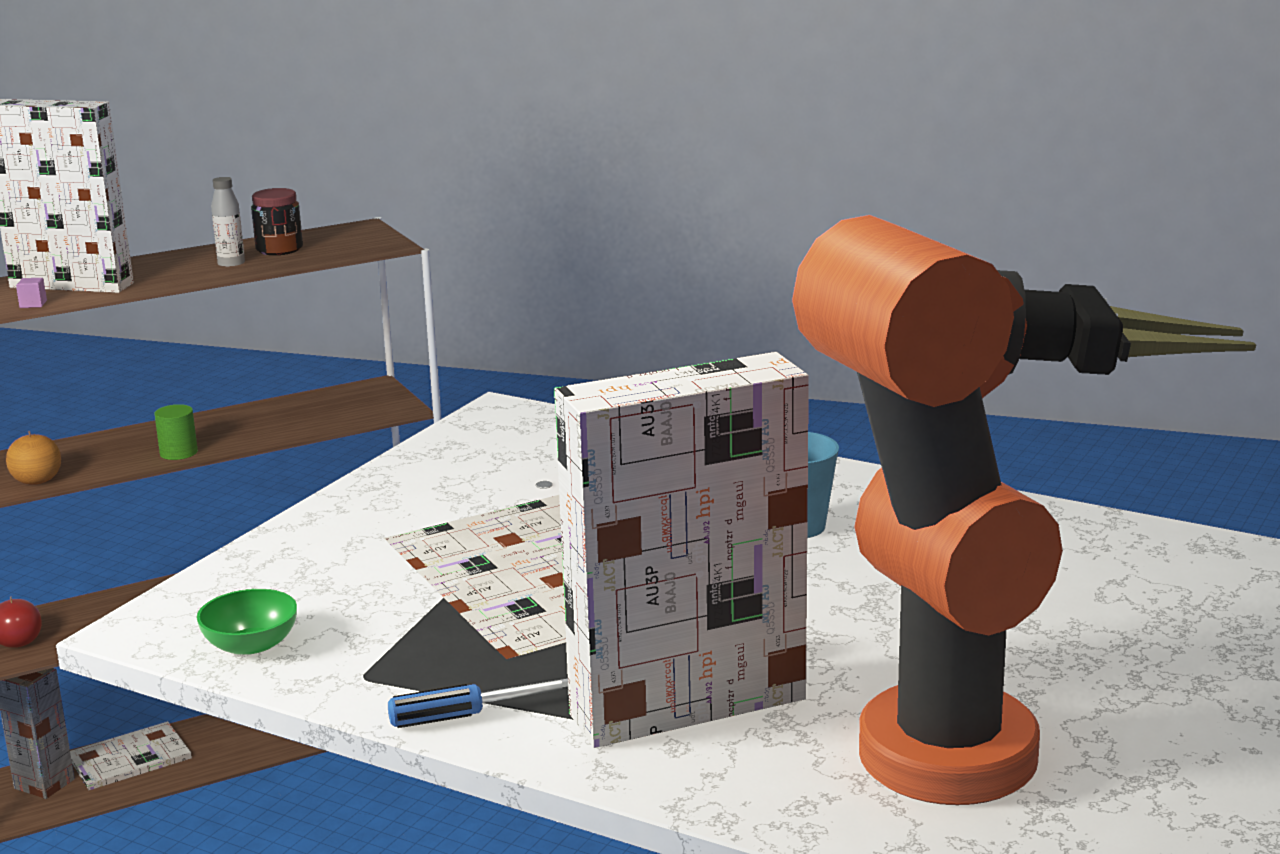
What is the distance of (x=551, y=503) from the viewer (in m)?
1.989

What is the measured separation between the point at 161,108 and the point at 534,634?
3.727m

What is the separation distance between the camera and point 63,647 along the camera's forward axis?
5.674ft

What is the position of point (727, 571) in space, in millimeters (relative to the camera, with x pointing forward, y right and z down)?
(1524, 71, 118)

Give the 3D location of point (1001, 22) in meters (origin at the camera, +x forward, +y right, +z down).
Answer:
(4.320, 0.835, -0.934)

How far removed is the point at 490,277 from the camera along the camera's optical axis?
16.302 feet

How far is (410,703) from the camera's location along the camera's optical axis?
1565 mm

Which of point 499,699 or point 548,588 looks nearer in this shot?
point 499,699

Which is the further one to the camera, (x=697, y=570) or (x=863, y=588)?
(x=863, y=588)

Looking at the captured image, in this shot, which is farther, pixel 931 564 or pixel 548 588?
pixel 548 588

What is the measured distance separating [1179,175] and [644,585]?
124.68 inches

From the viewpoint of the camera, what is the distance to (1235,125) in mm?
4246

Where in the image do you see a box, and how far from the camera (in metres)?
(684, 544), 1.500 metres

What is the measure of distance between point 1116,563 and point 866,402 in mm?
567

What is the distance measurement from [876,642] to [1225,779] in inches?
13.42

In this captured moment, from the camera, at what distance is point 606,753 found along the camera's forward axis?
1532mm

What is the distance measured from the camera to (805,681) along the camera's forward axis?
5.225 feet

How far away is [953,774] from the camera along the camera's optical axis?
1435mm
